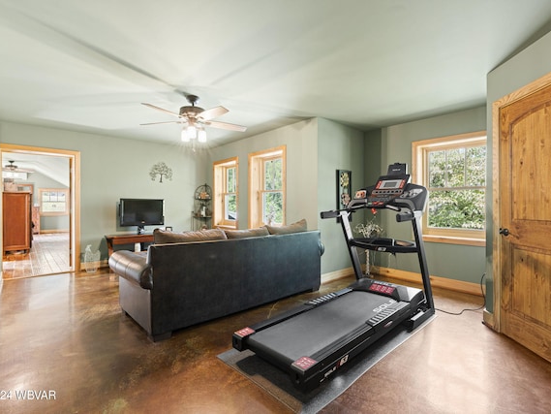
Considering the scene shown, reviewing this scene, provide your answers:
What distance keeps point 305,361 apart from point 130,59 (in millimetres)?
2963

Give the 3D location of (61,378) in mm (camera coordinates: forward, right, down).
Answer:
(2096, -1499, 1204)

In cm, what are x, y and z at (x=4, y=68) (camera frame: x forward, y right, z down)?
(299, -269, -138)

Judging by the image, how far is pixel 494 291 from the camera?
278 cm

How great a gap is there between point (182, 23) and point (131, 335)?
8.92 feet

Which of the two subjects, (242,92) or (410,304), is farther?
(242,92)

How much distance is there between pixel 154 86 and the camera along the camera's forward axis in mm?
3359

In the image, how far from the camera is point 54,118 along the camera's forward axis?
471cm

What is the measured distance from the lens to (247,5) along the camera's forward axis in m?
1.98

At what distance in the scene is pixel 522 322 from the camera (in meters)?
2.46

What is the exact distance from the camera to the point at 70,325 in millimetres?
3033

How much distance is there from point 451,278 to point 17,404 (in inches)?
187

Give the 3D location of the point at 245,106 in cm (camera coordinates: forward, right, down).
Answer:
(402, -41, -139)

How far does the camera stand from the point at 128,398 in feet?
6.13

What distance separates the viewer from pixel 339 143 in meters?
4.78

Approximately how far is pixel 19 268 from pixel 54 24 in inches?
209

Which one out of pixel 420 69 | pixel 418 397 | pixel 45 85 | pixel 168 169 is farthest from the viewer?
pixel 168 169

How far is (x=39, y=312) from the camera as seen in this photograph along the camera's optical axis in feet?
11.1

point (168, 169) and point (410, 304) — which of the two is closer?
point (410, 304)

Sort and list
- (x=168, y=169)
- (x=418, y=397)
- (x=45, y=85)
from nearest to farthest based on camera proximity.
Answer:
(x=418, y=397) < (x=45, y=85) < (x=168, y=169)

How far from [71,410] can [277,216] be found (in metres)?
4.09

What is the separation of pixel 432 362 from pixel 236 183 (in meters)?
4.76

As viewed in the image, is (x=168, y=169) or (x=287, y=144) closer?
(x=287, y=144)
